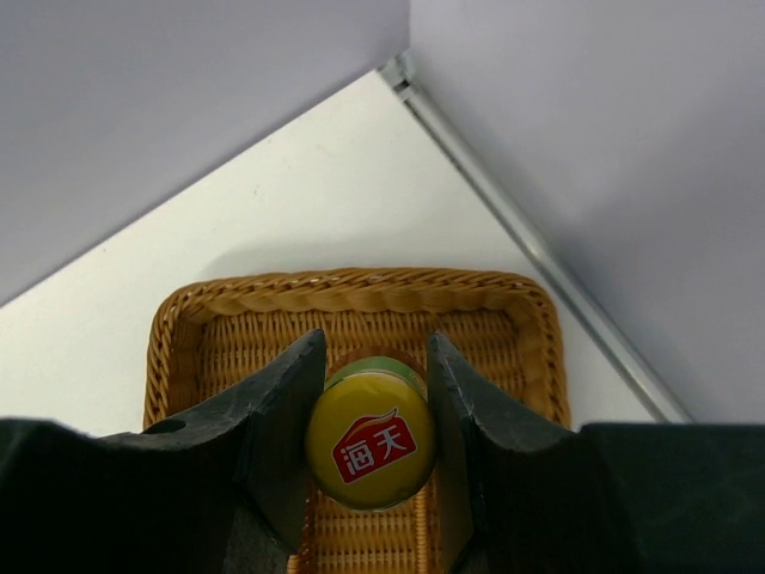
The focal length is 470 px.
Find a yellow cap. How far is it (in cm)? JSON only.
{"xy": [368, 441], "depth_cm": 11.1}
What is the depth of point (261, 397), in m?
0.09
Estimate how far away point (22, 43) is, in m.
0.24
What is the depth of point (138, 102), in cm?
31.4
